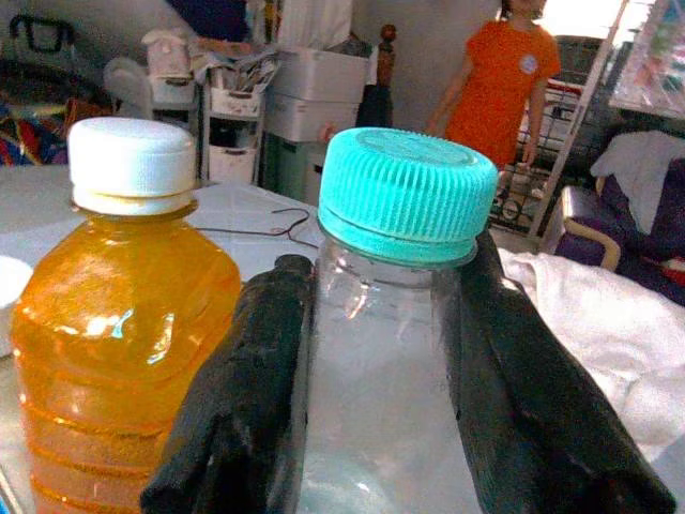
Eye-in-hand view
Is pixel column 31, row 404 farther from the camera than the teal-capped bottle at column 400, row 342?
Yes.
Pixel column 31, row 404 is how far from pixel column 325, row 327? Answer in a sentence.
The distance from pixel column 325, row 327 to pixel column 31, row 404 is 0.09m.
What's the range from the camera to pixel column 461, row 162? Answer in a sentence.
The estimated depth of pixel column 461, row 162 from the camera is 0.07m.
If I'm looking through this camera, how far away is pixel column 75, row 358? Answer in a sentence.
From where the picture was taken, pixel column 75, row 358 is about 0.11m away.
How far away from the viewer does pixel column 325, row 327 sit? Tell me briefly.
From the lens, pixel column 325, row 327 is about 0.09m away.
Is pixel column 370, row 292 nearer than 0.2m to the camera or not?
Yes.
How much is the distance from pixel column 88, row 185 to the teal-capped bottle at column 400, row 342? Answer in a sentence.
Pixel column 88, row 185 and the teal-capped bottle at column 400, row 342 sit about 0.08m from each other.
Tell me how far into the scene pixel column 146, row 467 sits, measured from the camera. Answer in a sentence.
In this image, the depth of pixel column 146, row 467 is roughly 0.13m.
